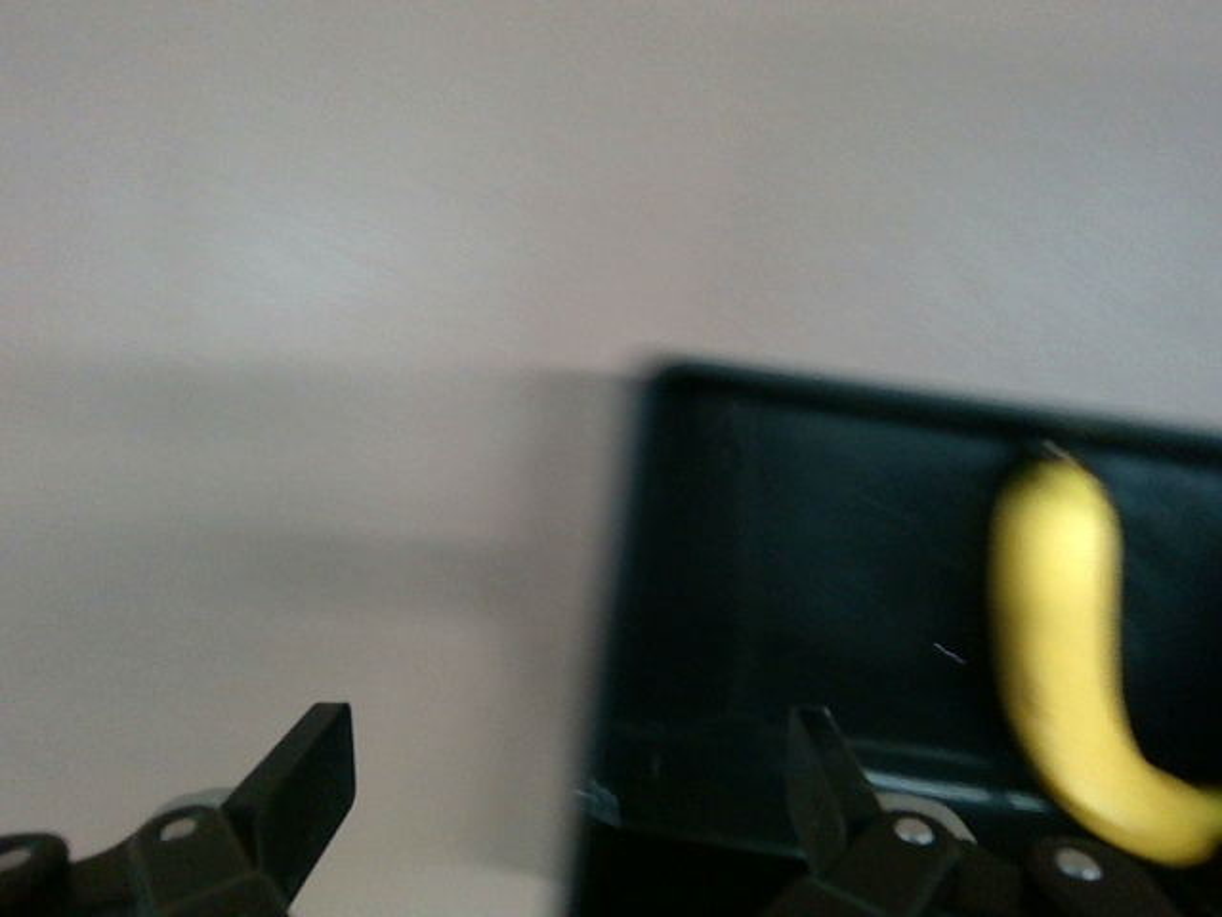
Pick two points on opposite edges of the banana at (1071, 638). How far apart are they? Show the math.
Physical span ≈ 17.1 cm
Edge pixels: (1012, 480), (1153, 859)
Span in the image = √((1153 − 1012)² + (859 − 480)²) = 404 px
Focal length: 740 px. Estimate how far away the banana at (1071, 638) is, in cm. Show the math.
Depth = focal length × physical span / span in the image = 740 × 17.1 / 404 = 31.3 cm
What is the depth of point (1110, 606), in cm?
32.6
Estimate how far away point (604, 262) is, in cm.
31.9
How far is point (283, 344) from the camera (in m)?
0.333
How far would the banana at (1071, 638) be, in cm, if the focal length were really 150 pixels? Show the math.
Depth = focal length × physical span / span in the image = 150 × 17.1 / 404 = 6.3 cm
